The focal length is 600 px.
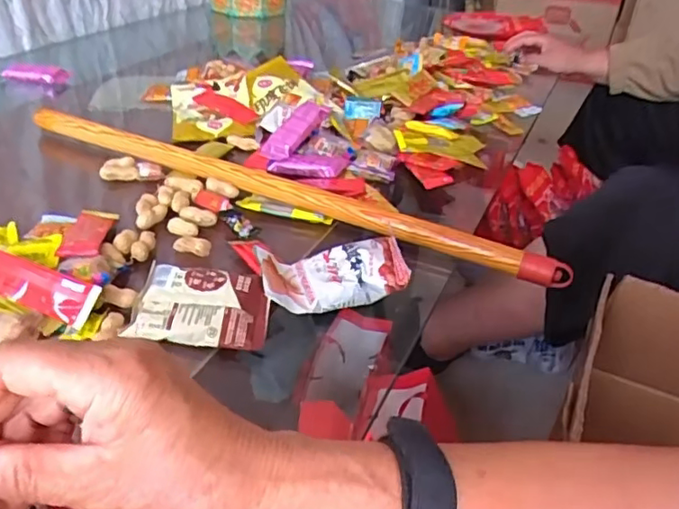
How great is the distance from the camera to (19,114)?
916 millimetres

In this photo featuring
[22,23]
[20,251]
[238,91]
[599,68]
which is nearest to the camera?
[20,251]

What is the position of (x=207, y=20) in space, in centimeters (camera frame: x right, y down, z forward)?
(-26.1, -46.3, 119.2)

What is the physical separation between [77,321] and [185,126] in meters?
0.366

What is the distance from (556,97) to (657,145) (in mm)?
345

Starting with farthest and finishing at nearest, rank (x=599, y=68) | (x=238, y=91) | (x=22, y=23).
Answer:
(x=599, y=68) → (x=22, y=23) → (x=238, y=91)

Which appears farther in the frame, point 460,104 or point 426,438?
point 460,104

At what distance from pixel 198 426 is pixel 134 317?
0.751ft

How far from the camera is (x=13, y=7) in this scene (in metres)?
0.877

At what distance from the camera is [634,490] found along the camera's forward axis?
11.24 inches

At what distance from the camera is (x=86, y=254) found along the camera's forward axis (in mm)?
489

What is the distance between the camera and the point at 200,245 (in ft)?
1.764

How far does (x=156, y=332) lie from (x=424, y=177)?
1.183 feet

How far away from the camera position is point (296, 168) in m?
0.665

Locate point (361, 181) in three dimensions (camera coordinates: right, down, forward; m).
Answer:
(0.024, -0.079, 0.650)

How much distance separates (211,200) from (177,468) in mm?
390

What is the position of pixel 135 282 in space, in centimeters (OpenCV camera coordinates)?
(-17.7, 2.4, 52.3)

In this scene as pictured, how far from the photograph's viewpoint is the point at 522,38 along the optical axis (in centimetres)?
106.5

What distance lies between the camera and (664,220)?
0.676m

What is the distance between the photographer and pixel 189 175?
0.645 m

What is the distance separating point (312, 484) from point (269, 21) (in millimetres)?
1041

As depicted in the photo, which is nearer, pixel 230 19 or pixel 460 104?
pixel 460 104
